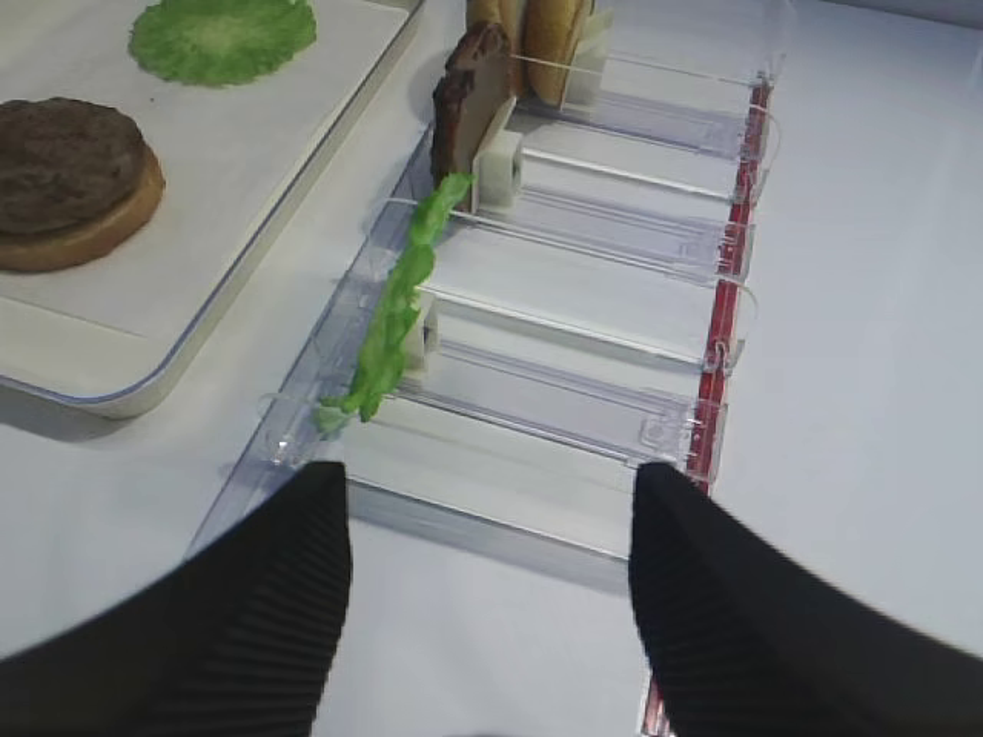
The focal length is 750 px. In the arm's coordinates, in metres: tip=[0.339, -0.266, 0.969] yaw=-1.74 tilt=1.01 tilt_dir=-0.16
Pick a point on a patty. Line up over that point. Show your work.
Patty: pixel (69, 152)
Where the gripper would land: (491, 709)
Gap right in the picture ≈ -0.206 m
Gap up in the picture ≈ 0.241 m
Picture right, in the arm's axes = (cos(yaw), sin(yaw)) = (cos(-1.74), sin(-1.74)) = (-0.168, -0.986)
Picture up, in the arm's axes = (-sin(yaw), cos(yaw)) = (0.986, -0.168)
Move = gap right * picture right + gap up * picture up = -0.206 * (-0.168, -0.986) + 0.241 * (0.986, -0.168) = (0.272, 0.163) m
Target = tip + move = (0.339, -0.266) + (0.272, 0.163) = (0.611, -0.103) m
Distance to move = sqrt(0.272^2 + 0.163^2) = 0.317 m
Lined up already (within 0.02 m)? 0.317 >= 0.02, so no
